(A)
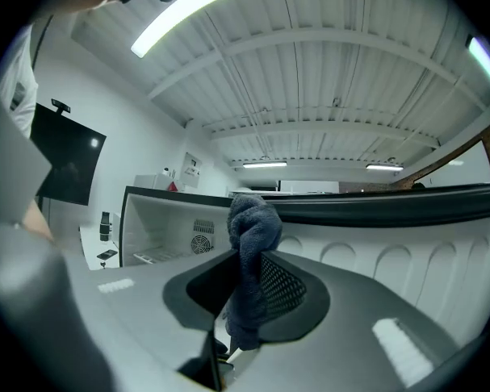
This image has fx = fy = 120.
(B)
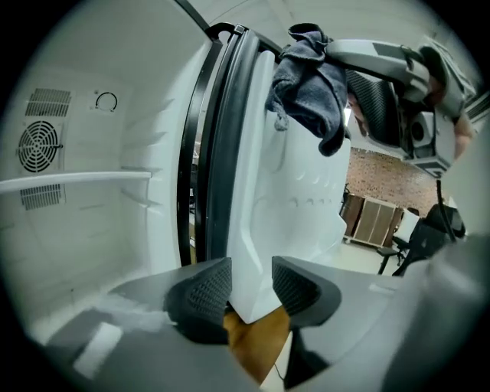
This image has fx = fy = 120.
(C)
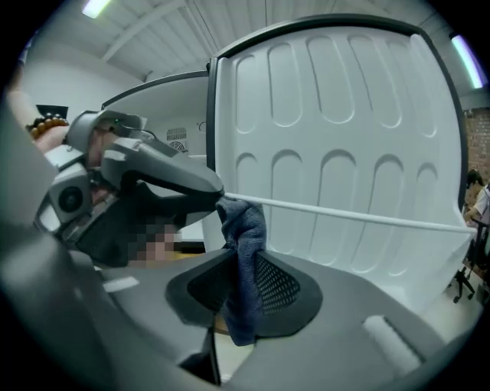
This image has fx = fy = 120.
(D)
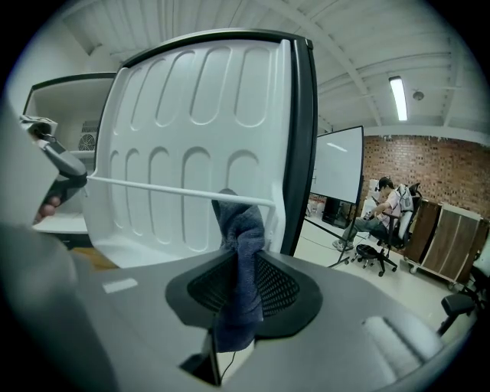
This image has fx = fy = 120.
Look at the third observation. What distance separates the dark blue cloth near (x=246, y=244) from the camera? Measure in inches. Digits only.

3.9

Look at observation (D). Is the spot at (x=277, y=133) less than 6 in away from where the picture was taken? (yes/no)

yes

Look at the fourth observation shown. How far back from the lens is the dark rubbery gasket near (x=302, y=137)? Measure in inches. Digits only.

4.7

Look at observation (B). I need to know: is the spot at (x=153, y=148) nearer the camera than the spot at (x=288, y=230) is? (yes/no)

yes

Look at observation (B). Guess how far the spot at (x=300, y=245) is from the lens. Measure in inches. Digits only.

9.3

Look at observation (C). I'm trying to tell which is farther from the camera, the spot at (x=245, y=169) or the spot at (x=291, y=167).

spot at (x=245, y=169)

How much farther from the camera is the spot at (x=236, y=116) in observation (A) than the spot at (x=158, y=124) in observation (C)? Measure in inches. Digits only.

65.8

